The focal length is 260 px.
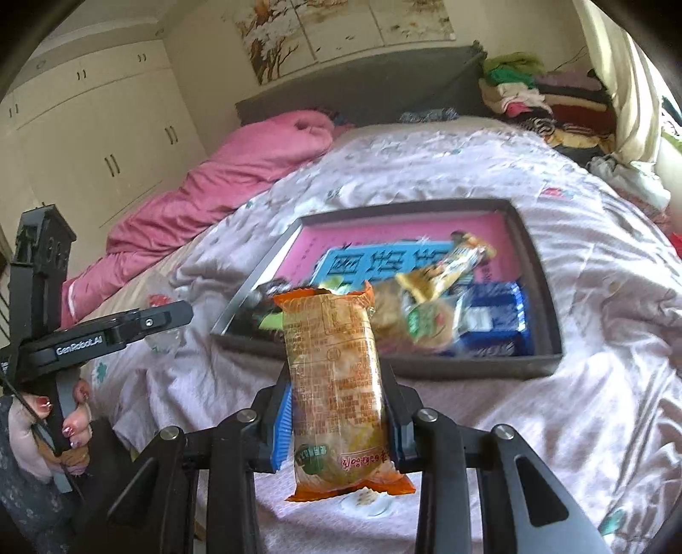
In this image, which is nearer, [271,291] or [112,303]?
[271,291]

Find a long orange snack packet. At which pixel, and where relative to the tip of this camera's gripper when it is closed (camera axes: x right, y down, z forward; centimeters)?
(337, 396), offset (-0.1, -0.1, -3.9)

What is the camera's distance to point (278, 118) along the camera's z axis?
980 millimetres

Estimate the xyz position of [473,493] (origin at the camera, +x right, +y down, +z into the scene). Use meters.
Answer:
(0.079, 0.114, 0.105)

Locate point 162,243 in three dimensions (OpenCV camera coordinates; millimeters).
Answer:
(-515, -160, 630)

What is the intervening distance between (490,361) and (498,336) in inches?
0.96

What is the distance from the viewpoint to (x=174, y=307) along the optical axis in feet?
0.548

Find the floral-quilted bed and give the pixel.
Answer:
[554, 426]

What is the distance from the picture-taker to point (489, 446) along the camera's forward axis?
0.063m

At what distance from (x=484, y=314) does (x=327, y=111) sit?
78.19 inches

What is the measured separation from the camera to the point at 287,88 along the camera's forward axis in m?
1.671

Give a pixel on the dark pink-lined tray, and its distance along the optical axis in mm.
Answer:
(538, 274), 174 mm

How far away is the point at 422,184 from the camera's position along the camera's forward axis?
45.2cm

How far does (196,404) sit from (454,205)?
0.365m

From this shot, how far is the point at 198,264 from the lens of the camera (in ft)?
1.260

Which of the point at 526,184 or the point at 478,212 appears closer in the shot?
the point at 478,212

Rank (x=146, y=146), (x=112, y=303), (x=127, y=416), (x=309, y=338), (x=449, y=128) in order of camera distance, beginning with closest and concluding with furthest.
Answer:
(x=309, y=338)
(x=127, y=416)
(x=112, y=303)
(x=449, y=128)
(x=146, y=146)

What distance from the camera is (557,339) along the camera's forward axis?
12.6 centimetres

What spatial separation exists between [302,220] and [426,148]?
526 mm

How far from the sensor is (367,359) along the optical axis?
3.81 inches
